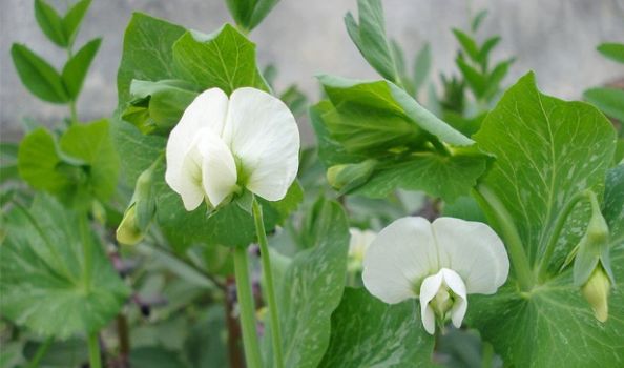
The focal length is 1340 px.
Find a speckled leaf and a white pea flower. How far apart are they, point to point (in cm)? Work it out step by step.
Speckled leaf: at (544, 162), depth ≈ 31.1 cm
White pea flower: at (435, 265), depth ≈ 30.1 cm
Gap across the image ≈ 3.5 cm
Depth gap = 31.1 − 30.1 = 1.0 cm
Total distance = √(gap across the image² + depth gap²) = √(3.5² + 1.0²) = 3.6 cm
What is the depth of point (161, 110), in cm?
30.2
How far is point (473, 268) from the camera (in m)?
0.298
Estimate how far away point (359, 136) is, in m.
0.309
